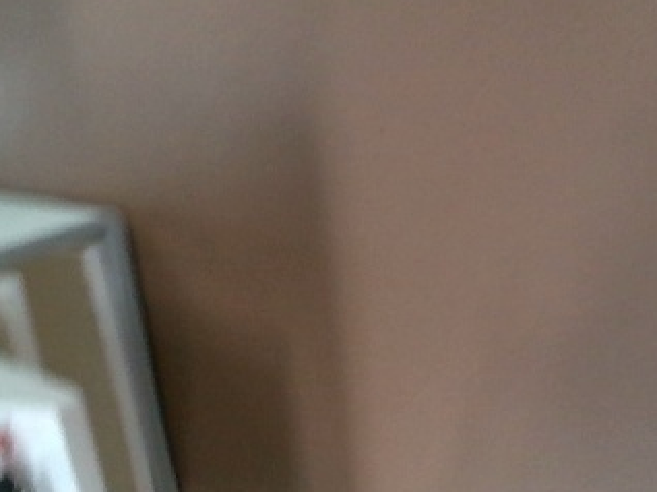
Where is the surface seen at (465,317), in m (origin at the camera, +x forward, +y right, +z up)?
(0.358, 0.062, -0.032)

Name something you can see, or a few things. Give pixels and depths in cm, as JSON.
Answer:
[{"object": "drawer", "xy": [114, 371], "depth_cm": 54.8}]

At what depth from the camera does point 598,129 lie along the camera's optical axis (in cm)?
29.0

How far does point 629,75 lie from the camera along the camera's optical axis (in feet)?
0.91

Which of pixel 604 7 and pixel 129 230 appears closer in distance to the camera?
pixel 604 7

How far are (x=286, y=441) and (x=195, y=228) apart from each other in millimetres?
138

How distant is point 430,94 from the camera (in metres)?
0.34

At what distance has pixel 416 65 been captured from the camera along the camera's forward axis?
338 mm

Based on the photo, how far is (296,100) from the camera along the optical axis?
39.3cm

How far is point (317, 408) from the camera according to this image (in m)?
0.45

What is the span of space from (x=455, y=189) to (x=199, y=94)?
171mm

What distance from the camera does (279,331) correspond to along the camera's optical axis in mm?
454

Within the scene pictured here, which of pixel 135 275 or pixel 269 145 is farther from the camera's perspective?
pixel 135 275

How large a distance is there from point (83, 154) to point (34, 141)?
0.06 metres

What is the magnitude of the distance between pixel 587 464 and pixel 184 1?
306 mm

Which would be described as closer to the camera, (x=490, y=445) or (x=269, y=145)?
(x=490, y=445)

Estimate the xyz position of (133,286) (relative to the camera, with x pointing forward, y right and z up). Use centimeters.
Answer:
(54.1, -12.8, -2.7)

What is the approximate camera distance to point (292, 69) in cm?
39.0
